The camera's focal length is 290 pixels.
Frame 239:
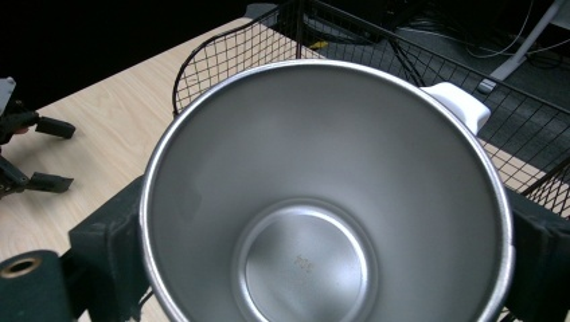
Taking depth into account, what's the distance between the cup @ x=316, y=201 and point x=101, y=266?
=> 6.8 cm.
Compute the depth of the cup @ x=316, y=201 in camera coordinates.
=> 10.5 cm.
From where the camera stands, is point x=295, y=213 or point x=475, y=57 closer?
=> Point x=295, y=213.
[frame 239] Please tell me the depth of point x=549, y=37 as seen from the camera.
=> 160.0 cm.
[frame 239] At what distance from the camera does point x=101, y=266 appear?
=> 5.7 cm.
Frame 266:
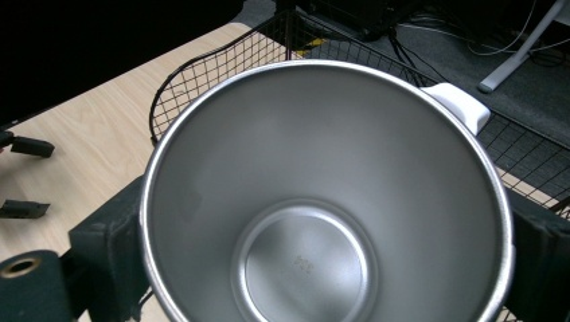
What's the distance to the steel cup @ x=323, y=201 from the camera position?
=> 10.5 cm.
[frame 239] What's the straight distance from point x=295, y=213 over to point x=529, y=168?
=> 45.3 cm.
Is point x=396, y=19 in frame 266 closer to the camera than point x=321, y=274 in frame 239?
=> Nope.
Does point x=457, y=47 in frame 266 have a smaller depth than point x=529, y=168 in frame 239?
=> Nope.
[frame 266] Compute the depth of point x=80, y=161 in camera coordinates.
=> 40.0 cm.
